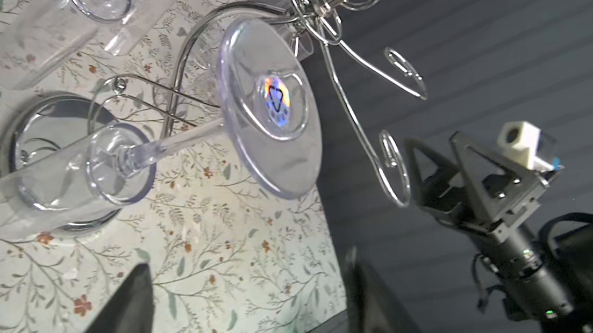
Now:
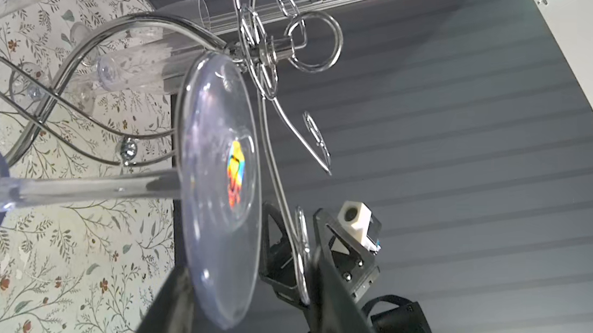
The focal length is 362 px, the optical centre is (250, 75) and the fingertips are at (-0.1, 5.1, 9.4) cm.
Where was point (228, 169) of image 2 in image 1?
[268, 97]
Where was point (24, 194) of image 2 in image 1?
[161, 147]
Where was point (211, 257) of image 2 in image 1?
[260, 160]
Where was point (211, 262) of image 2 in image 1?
[261, 163]
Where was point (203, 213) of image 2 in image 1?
[248, 133]
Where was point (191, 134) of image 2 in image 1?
[222, 80]
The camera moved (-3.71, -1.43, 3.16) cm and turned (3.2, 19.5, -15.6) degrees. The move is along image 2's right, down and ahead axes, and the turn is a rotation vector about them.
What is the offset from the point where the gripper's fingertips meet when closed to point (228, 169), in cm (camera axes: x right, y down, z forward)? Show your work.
Match in image 1: (268, 97)
Lens distortion: small
Corrected for the turn = (268, 97) rotated by (-3.2, -19.5, 15.6) degrees = (133, 106)
Disparity in x = 133 - 228 = -95 px
Pixels from centre = 133 - 250 = -117 px
Depth = (focal length * move right - pixels from centre * move ahead) / disparity = (362 * (-3.71) - (-117) * 3.16) / (-95) = (-1343.02 - (-369.72)) / (-95) = -973.3 / (-95) = 10.2 cm
Right of the camera = (x - centre x) * depth / focal length = (228 - 250) * 10.2 / 362 = -0.6 cm
Down from the camera = (y - centre y) * depth / focal length = (169 - 75) * 10.2 / 362 = 2.6 cm
From the fingertips = (right, down, depth) - fingertips = (-0.6, 2.6, 10.2) - (-0.1, 5.1, 9.4) = (-0.5, -2.5, 0.8) cm
Would closing now pinch that exact spot? no
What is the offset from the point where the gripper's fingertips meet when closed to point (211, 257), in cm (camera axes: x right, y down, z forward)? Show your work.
Match in image 1: (260, 160)
Lens distortion: small
Corrected for the turn = (260, 160) rotated by (-3.2, -19.5, 15.6) degrees = (105, 169)
Disparity in x = 105 - 211 = -106 px
Pixels from centre = 105 - 250 = -145 px
Depth = (focal length * move right - pixels from centre * move ahead) / disparity = (362 * (-3.71) - (-145) * 3.16) / (-106) = (-1343.02 - (-458.2)) / (-106) = -884.82 / (-106) = 8.3 cm
Right of the camera: about -0.9 cm
Down from the camera: about 3.9 cm
From the fingertips = (right, down, depth) - fingertips = (-0.9, 3.9, 8.3) - (-0.1, 5.1, 9.4) = (-0.8, -1.2, -1.1) cm
Would closing now pinch that exact spot? maybe
